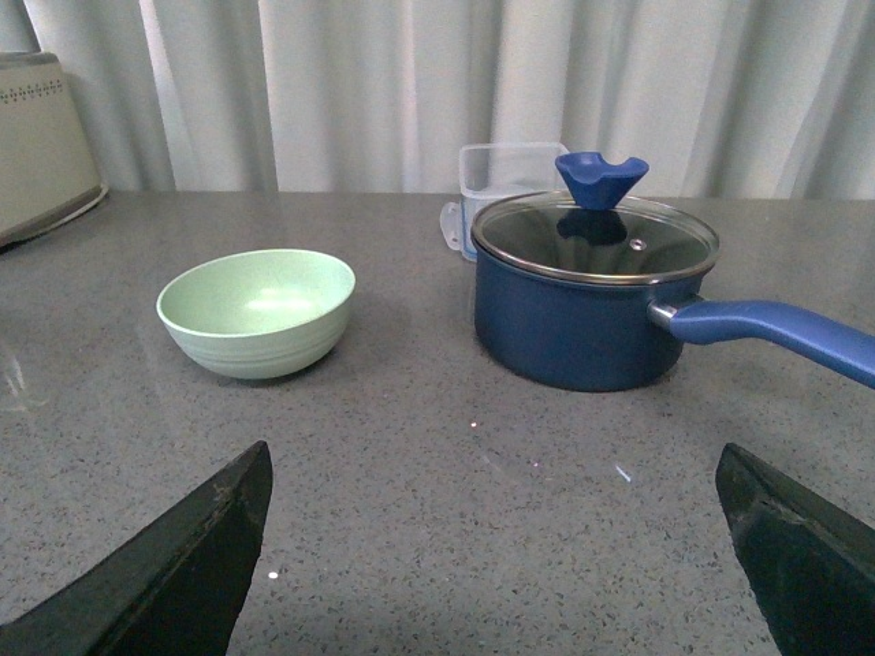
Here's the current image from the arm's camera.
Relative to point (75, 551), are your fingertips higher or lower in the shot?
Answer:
higher
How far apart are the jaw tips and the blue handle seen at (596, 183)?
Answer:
28.8 cm
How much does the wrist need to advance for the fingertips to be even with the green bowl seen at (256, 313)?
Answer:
30.1 cm
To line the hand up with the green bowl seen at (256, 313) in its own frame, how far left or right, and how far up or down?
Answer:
15.2 cm to the left and 13.0 cm down
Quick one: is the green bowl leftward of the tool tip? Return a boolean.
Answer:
true
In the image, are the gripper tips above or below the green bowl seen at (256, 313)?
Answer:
below
